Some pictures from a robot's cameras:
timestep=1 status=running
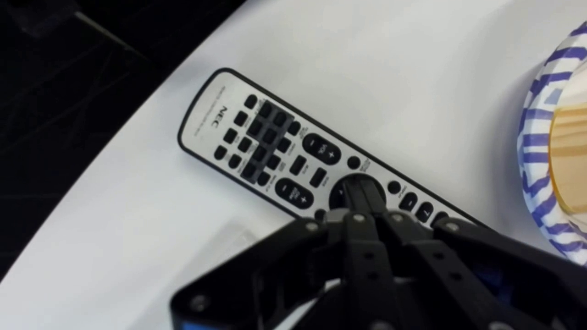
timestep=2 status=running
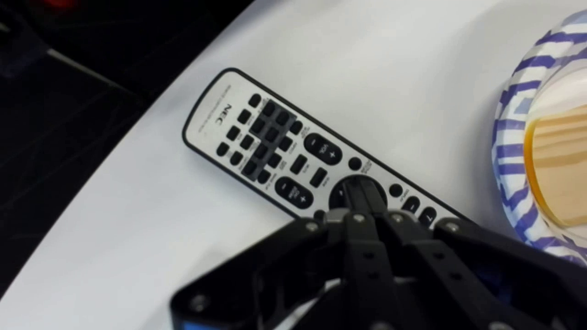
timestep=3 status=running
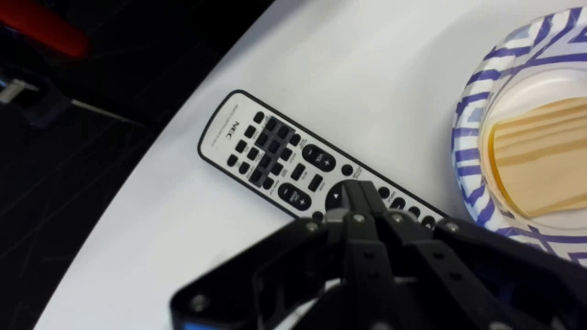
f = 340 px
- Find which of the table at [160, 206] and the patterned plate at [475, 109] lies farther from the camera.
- Depth comparison of the table at [160, 206] and the patterned plate at [475, 109]: the farther is the table.
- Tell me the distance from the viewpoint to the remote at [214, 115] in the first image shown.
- From the lens, the remote at [214, 115] in the first image shown is about 17.4 cm away.
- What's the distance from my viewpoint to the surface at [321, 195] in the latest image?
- Along the camera's viewing axis, the surface at [321, 195] in the latest image is 20.6 cm out.
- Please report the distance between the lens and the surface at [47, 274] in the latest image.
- The photo places the surface at [47, 274] in the latest image at a depth of 101.3 cm.
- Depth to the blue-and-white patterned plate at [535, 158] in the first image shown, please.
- The z-distance from the camera to the blue-and-white patterned plate at [535, 158] in the first image shown is 16.2 cm.
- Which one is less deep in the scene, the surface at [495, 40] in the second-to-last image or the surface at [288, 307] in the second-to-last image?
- Of the surface at [495, 40] in the second-to-last image and the surface at [288, 307] in the second-to-last image, the one in front from the camera's view is the surface at [288, 307] in the second-to-last image.
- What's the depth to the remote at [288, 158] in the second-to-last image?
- The distance from the camera to the remote at [288, 158] in the second-to-last image comes out to 18.8 cm.
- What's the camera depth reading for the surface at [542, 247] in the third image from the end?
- The camera sees the surface at [542, 247] in the third image from the end at a depth of 20.1 cm.
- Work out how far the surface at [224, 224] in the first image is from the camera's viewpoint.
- The distance from the camera to the surface at [224, 224] in the first image comes out to 19.9 cm.
